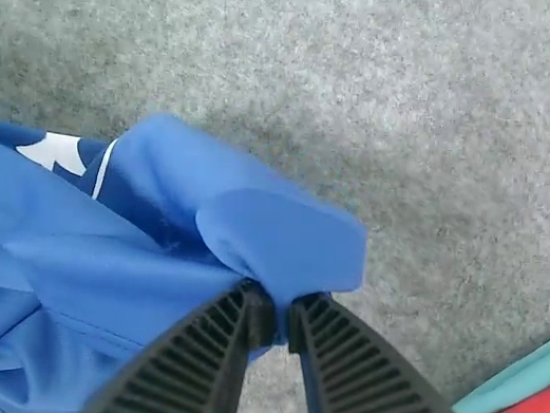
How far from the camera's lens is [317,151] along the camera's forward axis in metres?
0.258

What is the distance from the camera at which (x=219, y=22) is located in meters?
0.254

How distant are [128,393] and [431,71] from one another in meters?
0.241

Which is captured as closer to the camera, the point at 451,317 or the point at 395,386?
the point at 395,386

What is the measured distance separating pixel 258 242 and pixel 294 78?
146 millimetres

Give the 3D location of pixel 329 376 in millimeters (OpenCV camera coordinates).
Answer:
(11, 34, 95)

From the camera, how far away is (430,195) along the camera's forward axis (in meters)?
0.264

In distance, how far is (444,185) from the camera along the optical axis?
0.870 feet

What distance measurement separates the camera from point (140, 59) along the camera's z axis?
0.813 ft

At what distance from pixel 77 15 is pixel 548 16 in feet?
0.871

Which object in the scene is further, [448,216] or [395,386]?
[448,216]

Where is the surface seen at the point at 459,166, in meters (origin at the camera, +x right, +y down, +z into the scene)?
(0.106, -0.023, 0.267)

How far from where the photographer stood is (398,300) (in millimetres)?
259

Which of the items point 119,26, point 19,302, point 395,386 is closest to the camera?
point 395,386

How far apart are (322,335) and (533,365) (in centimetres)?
19.3

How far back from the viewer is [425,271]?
26.2 centimetres

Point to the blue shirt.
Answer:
(174, 220)

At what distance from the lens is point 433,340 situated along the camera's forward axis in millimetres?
261

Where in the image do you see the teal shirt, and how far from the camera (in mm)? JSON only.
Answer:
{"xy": [537, 372], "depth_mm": 239}
